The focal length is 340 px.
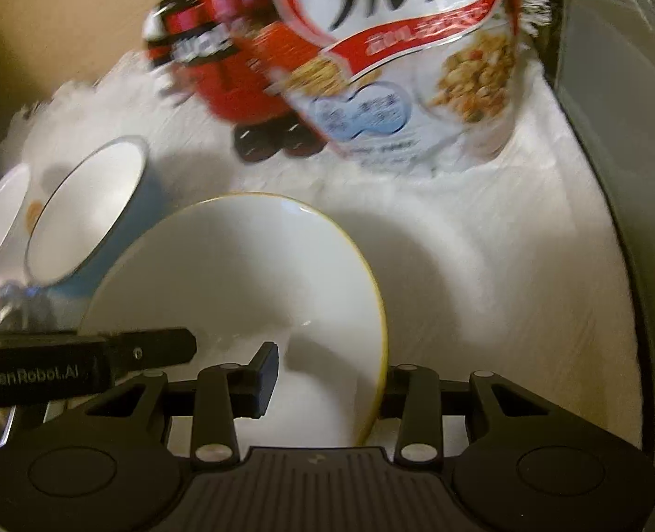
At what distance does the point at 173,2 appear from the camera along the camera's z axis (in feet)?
0.53

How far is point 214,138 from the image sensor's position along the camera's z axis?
31.4 centimetres

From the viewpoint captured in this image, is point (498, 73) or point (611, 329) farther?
point (498, 73)

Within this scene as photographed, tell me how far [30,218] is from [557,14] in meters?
0.50

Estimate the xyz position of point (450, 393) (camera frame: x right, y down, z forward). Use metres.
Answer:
(0.033, 0.034, 0.087)

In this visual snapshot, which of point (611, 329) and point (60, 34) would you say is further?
point (60, 34)

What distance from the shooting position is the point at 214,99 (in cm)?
22.1

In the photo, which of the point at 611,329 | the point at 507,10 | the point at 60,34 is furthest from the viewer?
the point at 60,34

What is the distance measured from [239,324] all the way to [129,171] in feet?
0.58

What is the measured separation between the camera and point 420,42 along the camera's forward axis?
0.16 meters

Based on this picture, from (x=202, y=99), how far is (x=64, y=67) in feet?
0.98

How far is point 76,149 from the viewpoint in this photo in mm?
330

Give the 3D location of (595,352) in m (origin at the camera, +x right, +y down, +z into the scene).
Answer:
(0.130, 0.041, 0.134)

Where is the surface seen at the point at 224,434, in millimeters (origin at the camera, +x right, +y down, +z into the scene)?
(-20, 33, 63)

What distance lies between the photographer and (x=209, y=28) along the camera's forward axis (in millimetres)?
176

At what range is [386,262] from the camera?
0.674 ft

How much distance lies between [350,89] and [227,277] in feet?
0.40

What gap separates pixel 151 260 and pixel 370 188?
0.15 m

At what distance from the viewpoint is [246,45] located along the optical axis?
17.3 centimetres

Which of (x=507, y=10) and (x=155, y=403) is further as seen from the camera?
(x=507, y=10)

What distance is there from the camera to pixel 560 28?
166mm

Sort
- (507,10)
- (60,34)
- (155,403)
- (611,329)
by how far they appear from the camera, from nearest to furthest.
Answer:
(155,403) < (611,329) < (507,10) < (60,34)

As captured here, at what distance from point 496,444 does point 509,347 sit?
0.12 meters
